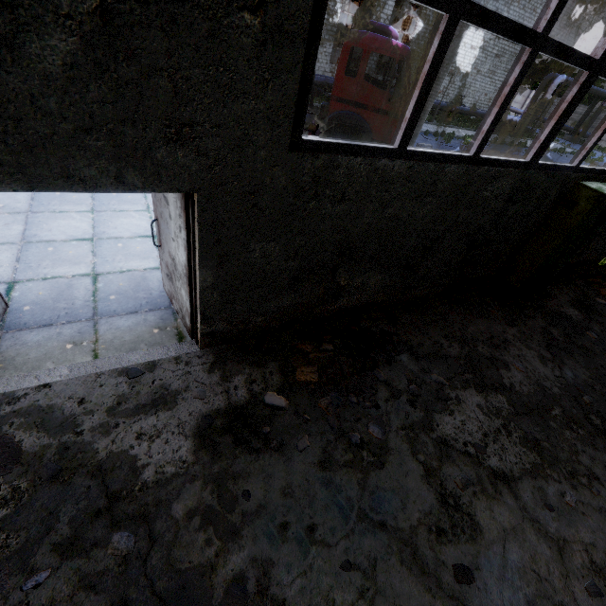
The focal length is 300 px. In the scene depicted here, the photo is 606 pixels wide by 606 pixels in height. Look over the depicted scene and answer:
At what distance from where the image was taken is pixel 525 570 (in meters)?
3.02

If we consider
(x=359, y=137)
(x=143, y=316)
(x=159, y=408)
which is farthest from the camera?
(x=359, y=137)

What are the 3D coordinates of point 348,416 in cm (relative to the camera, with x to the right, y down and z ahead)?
(58, 144, 385)

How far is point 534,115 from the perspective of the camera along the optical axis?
31.5m

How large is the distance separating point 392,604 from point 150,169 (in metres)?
4.16

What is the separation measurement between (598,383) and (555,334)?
44.0 inches

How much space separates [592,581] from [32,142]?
20.2ft

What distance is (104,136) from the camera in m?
2.10

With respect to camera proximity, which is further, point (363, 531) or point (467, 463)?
point (467, 463)

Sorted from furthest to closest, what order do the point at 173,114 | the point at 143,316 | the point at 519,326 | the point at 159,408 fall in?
the point at 519,326 > the point at 143,316 > the point at 159,408 > the point at 173,114

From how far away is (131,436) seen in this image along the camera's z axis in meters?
3.15

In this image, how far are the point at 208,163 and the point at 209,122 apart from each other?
30 centimetres

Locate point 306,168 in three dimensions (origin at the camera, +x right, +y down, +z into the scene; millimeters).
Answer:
(32, -1301, 2922)

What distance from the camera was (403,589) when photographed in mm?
2717

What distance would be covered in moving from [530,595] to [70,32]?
5.67 meters

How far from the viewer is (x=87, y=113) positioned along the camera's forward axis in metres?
1.98

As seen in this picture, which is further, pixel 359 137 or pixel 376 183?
pixel 359 137

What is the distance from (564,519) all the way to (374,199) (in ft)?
14.1

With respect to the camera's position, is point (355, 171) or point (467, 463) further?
point (467, 463)

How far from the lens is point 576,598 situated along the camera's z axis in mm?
2941

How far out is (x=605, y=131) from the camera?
4.75m

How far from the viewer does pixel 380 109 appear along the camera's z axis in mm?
8711

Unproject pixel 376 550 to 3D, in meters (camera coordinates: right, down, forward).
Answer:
(0.70, 2.36, 2.88)
